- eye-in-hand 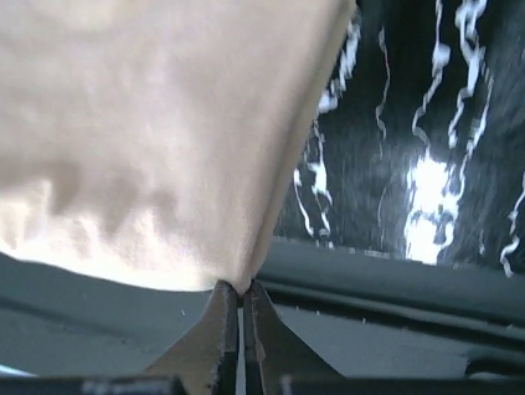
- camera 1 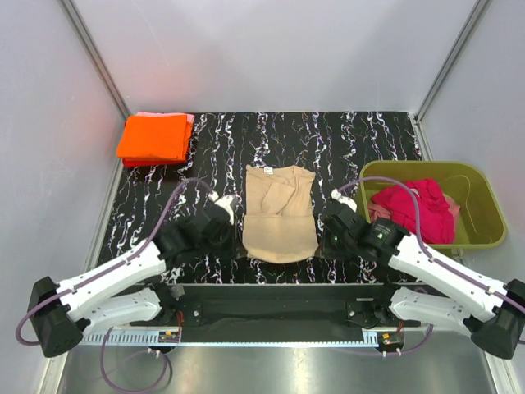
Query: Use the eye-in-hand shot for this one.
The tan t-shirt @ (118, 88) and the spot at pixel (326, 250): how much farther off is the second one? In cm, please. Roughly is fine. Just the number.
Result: 5
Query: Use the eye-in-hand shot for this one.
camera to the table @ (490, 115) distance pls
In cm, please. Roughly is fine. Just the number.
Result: 22
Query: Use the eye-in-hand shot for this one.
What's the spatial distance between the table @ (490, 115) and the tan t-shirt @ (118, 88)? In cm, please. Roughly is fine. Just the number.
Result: 17
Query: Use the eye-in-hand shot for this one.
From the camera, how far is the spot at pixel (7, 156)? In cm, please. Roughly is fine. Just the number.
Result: 21
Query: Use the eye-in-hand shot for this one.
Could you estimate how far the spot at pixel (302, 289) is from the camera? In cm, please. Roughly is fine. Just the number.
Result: 29
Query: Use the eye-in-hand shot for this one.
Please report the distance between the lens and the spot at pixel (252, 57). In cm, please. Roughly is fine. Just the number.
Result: 21
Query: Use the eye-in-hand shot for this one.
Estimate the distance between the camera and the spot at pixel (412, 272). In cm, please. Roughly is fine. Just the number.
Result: 26
